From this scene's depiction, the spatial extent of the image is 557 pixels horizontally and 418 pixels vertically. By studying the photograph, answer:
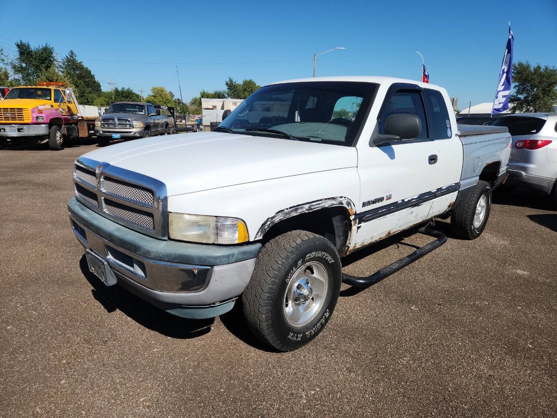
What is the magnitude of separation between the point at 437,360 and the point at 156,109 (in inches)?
703

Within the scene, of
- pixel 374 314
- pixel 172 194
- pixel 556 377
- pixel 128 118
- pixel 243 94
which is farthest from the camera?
pixel 243 94

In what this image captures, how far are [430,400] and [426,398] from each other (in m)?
0.02

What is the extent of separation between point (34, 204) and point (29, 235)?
174 centimetres

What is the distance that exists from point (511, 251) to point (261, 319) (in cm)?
399

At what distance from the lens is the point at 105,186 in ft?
8.18

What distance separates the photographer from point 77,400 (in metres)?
2.12

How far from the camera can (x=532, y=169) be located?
6598mm

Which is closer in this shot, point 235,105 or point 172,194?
point 172,194

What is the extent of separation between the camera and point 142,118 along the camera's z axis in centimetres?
1547

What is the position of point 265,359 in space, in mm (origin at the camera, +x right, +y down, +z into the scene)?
(-92, 1043, 2539)

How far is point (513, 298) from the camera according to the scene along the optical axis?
3.51 metres

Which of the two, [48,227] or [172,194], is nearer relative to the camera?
[172,194]

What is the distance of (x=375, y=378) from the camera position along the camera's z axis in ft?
7.80

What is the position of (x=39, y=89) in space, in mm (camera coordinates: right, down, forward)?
(-9209, -4609, 14125)

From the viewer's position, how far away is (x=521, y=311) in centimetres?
328

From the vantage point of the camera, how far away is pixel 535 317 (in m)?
3.18

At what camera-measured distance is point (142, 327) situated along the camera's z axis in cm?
286

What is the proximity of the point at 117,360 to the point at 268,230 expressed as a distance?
135cm

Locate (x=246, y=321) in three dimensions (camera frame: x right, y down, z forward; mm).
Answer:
(-213, 735, 2402)

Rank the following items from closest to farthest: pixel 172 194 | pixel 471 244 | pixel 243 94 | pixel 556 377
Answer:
pixel 172 194 → pixel 556 377 → pixel 471 244 → pixel 243 94

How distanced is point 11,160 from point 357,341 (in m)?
12.5
